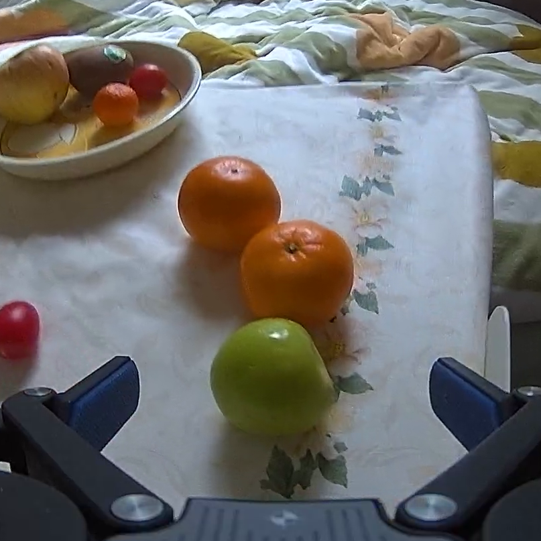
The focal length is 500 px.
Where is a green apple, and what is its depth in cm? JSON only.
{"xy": [273, 377], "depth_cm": 18.8}
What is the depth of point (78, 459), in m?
0.067
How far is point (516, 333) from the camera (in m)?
0.487
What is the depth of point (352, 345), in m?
0.247
